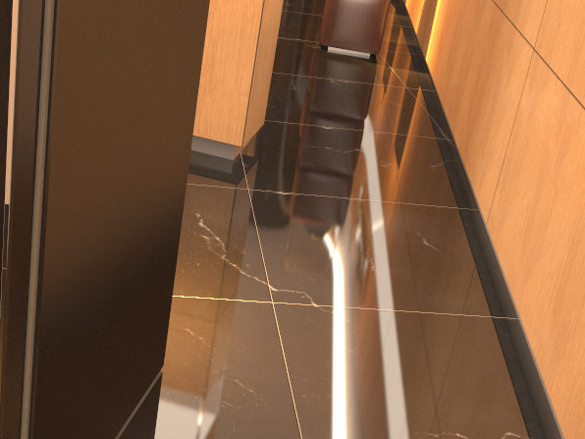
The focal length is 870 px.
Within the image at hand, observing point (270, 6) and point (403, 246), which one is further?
point (270, 6)

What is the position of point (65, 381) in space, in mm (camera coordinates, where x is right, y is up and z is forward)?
(-228, -162, 886)

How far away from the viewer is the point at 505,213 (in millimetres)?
3667

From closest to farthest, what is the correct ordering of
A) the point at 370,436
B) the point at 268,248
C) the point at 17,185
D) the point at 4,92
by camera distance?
1. the point at 4,92
2. the point at 17,185
3. the point at 370,436
4. the point at 268,248

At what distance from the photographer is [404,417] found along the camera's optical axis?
2.79 m

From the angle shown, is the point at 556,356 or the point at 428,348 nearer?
the point at 556,356

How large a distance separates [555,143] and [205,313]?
1.40 m

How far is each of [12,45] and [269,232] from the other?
3137 millimetres

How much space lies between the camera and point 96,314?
93 cm

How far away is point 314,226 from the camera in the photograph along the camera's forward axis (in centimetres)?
391

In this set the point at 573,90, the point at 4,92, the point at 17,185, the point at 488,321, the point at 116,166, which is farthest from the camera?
the point at 488,321

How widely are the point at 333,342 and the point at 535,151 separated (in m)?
1.09

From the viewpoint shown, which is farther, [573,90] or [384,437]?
[573,90]

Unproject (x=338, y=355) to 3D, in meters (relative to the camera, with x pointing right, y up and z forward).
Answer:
(0.16, -0.46, 3.04)

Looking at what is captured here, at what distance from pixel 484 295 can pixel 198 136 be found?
165 centimetres

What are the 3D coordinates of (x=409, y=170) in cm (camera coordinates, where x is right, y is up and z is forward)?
(64, 27, 472)

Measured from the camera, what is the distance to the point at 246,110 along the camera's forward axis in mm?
4265

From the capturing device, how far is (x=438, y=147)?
5.13m

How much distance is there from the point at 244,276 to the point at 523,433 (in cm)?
118

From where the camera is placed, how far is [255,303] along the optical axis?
10.7ft

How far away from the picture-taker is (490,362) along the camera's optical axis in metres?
3.15

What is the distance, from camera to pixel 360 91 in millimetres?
5906

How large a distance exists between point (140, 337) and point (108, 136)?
1.20ft
